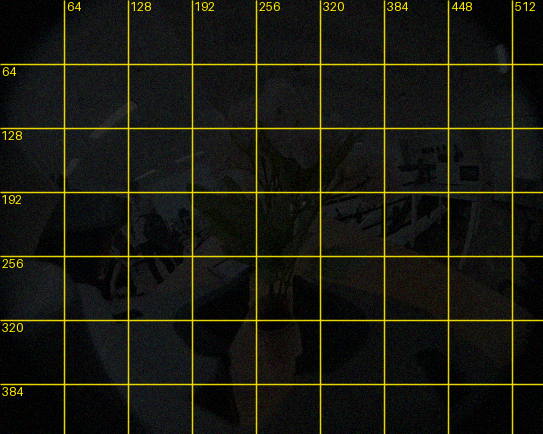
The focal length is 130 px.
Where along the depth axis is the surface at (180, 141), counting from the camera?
approximately 382 centimeters
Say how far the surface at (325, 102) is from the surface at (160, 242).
approximately 556 centimeters
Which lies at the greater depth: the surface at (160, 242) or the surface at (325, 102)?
the surface at (325, 102)
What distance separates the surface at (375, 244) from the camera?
approximately 35 centimeters
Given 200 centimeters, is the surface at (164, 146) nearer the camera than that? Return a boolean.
false
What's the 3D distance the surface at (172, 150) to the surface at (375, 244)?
approximately 645 centimeters
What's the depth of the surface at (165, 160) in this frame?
approximately 453 centimeters
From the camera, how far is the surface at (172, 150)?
approximately 416 centimeters
